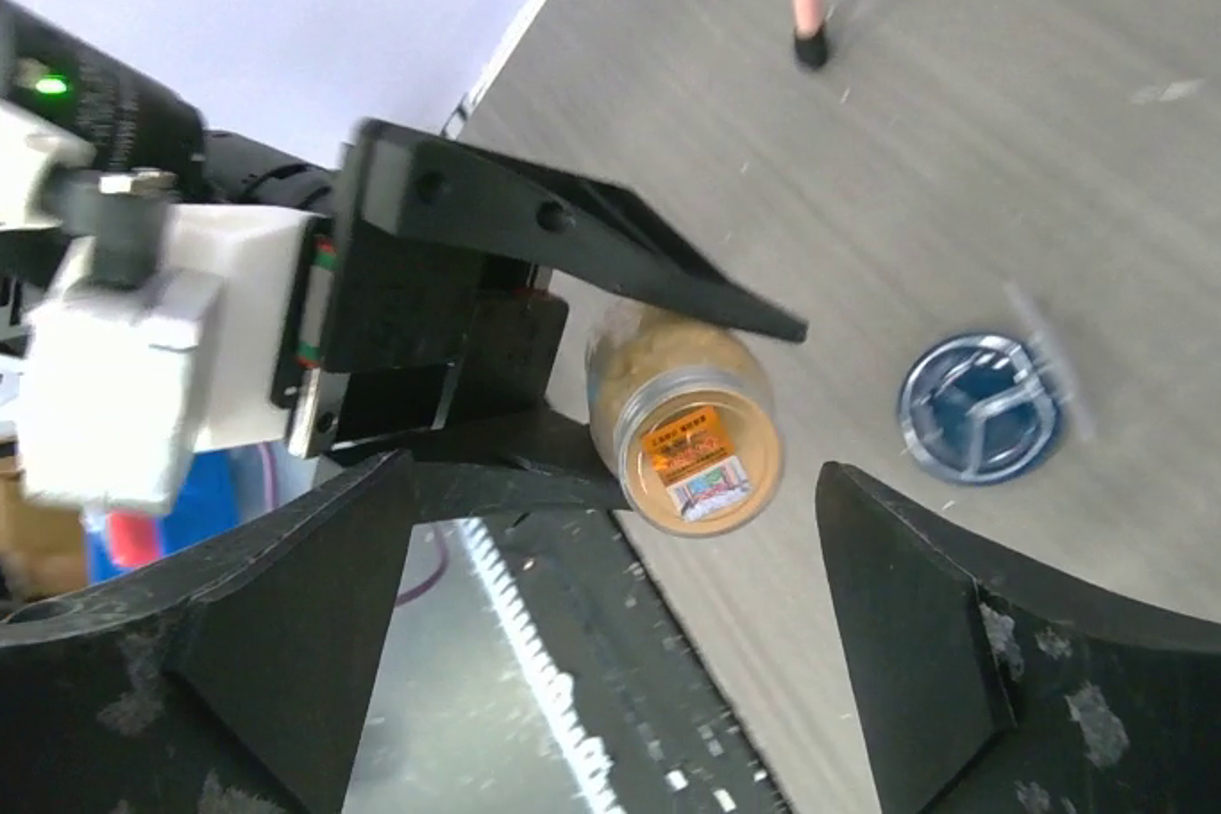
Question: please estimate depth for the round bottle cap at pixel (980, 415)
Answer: 37.5 cm.

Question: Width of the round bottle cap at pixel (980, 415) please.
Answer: 7.1 cm.

